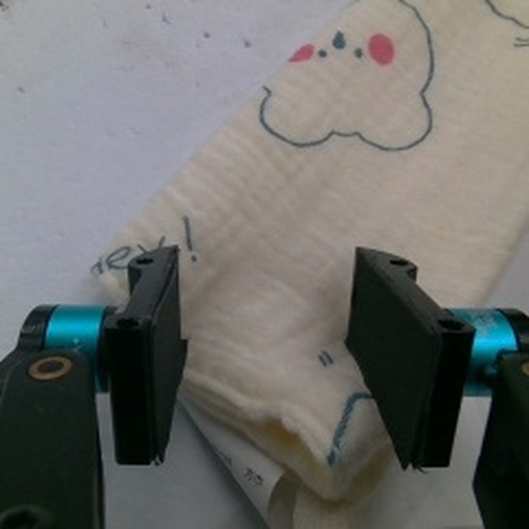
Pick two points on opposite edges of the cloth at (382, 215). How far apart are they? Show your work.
Actual span: about 7.3 cm
Edge pixels: (227, 124), (493, 281)
Span in pixels = sqrt((493 - 227)^2 + (281 - 124)^2) = 309 px
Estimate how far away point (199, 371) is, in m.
0.092
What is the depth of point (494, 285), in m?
0.111
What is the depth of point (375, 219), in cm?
11.6
